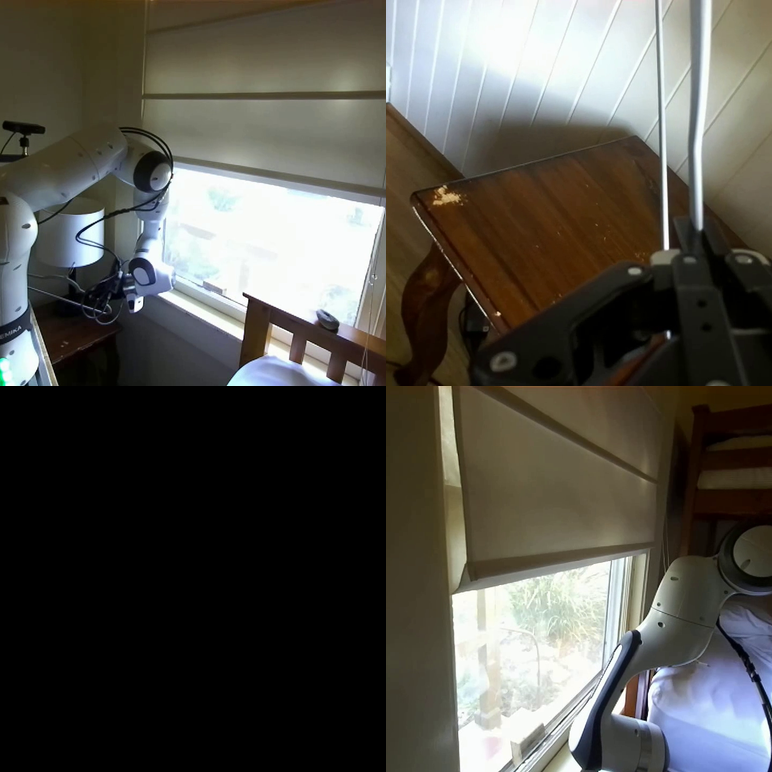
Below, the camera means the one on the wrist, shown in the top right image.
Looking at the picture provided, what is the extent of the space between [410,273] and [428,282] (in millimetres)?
485

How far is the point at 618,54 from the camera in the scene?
0.676 metres

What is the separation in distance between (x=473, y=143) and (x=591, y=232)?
679 millimetres

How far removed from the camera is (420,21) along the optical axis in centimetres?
100.5

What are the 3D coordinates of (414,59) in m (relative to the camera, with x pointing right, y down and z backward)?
(-0.422, -0.348, -1.085)

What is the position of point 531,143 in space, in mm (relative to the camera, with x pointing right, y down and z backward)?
(-107, -113, -916)

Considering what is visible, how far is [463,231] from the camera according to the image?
0.412 m

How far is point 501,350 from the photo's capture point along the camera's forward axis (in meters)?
0.090

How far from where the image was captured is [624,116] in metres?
0.716

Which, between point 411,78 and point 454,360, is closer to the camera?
point 454,360

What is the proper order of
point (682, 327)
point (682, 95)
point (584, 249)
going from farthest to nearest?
point (682, 95)
point (584, 249)
point (682, 327)

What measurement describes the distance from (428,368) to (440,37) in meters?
0.726

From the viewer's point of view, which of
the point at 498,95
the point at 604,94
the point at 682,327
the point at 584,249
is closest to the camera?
the point at 682,327

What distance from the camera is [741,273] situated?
115 millimetres

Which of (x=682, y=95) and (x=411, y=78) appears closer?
(x=682, y=95)

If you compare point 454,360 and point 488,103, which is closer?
point 454,360

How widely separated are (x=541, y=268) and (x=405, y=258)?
2.112 feet

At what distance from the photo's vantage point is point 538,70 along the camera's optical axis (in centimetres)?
81.2

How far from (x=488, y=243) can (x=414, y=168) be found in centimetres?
81.0

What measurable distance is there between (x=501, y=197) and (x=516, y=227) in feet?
0.141

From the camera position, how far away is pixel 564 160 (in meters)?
0.549

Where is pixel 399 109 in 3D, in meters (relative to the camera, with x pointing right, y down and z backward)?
(-0.530, -0.248, -1.248)

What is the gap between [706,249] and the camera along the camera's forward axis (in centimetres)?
13.6
